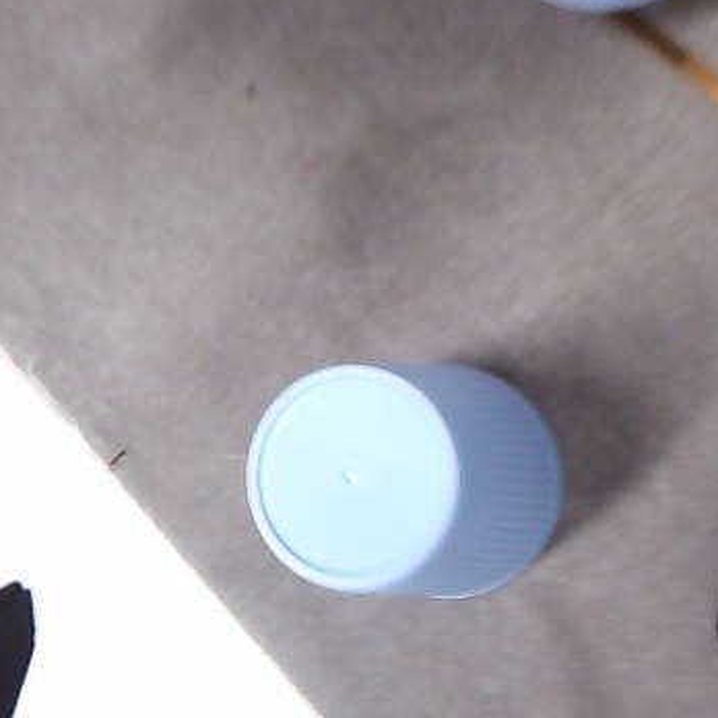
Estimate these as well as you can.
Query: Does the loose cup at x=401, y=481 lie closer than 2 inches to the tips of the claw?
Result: Nope.
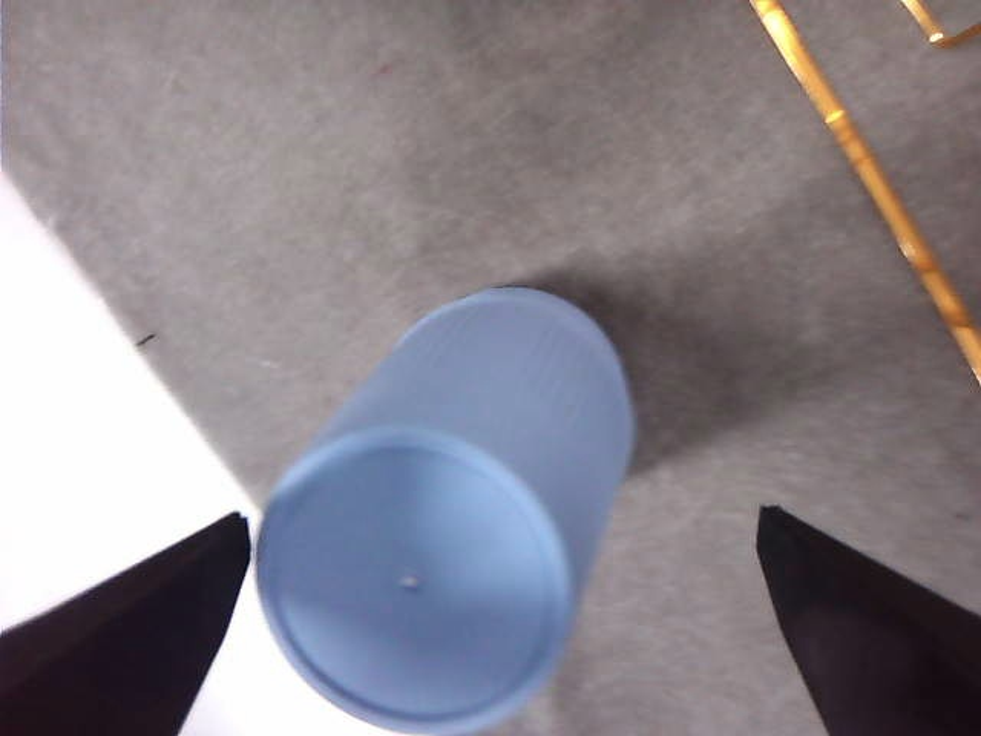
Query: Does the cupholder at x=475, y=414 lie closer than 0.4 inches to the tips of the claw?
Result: Nope.
